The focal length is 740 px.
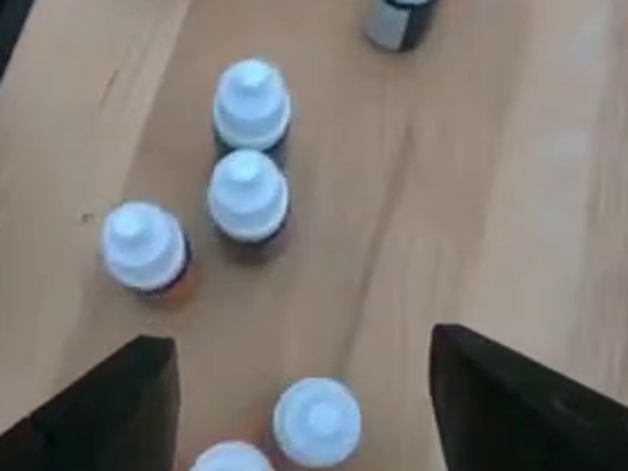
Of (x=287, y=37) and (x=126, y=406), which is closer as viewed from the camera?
(x=126, y=406)

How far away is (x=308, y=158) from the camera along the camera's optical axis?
0.198m

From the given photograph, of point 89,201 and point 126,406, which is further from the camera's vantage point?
point 89,201

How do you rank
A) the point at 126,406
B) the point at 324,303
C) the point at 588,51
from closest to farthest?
the point at 126,406 < the point at 324,303 < the point at 588,51

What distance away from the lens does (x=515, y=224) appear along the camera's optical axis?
19.6cm

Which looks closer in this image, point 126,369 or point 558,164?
point 126,369

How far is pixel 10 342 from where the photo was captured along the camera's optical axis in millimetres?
181

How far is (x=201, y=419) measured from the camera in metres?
0.179

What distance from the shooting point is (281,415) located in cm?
14.8

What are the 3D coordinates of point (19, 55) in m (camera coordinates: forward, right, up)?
(0.202, -0.084, 0.051)

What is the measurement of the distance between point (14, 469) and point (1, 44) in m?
0.172

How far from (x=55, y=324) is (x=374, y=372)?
81 mm

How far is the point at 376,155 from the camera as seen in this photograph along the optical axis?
19.9 cm

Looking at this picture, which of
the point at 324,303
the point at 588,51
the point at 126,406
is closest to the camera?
the point at 126,406

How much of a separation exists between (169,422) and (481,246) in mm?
118

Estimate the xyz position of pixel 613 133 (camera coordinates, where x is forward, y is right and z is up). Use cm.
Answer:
(20.4, 7.8, 2.7)

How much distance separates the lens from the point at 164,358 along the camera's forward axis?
92mm

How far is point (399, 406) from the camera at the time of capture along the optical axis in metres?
0.182

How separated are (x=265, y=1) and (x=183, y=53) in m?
0.028

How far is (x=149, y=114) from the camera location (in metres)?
0.199

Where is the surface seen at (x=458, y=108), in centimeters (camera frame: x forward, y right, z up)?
(20.4, 3.8, 3.4)

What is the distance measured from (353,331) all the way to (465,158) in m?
0.055

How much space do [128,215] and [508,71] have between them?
4.56 inches
